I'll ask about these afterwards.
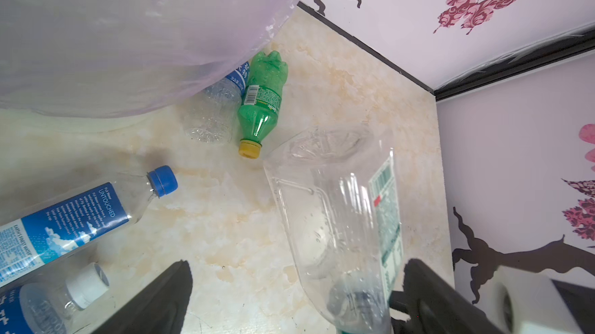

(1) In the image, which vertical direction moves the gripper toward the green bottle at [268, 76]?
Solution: up
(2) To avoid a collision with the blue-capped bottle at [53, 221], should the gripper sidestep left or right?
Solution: right
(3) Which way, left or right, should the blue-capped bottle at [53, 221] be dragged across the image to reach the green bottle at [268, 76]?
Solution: right
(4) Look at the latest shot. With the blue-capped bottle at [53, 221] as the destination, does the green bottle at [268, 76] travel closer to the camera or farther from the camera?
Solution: closer
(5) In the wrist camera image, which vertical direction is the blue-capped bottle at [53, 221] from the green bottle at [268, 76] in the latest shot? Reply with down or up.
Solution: down
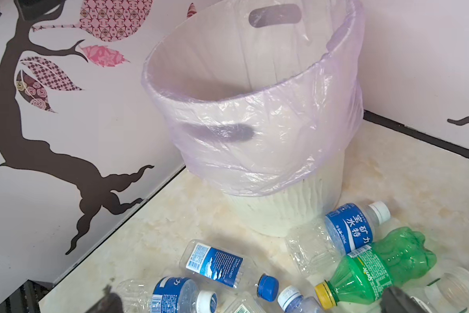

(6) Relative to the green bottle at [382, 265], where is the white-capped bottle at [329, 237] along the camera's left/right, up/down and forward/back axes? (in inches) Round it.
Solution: left 2; up 1; forward 3
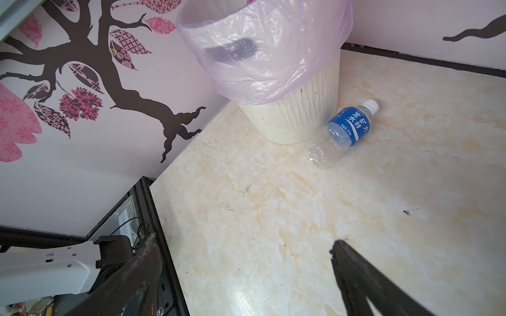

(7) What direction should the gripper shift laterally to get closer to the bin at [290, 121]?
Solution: right
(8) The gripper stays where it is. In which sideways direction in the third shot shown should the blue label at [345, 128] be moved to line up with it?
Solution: left
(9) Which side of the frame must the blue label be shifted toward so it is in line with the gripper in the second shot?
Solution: left
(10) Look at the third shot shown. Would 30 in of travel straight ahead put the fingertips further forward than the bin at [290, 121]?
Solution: yes
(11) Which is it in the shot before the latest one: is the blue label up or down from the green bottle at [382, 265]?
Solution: up
